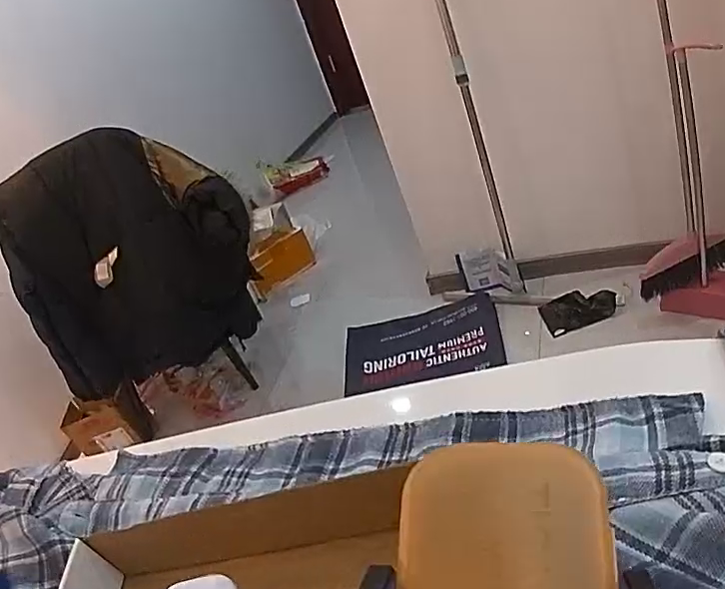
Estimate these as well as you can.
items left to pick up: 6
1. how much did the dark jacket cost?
can't tell from the photo
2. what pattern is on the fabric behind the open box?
a plaid check pattern
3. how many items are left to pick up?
there are 6 items left to pick up.
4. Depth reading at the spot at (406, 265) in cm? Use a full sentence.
The spot at (406, 265) is at a depth of 208 cm.
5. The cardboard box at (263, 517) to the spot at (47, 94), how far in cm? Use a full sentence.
The straight-line distance between the cardboard box at (263, 517) and the spot at (47, 94) is 235 cm.
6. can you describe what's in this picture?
it's a messy room seen at a tilt, with a dark jacket draped over a chair, boxes and bags on the floor, cleaning tools by the wall, and an open box on some fabric up front.
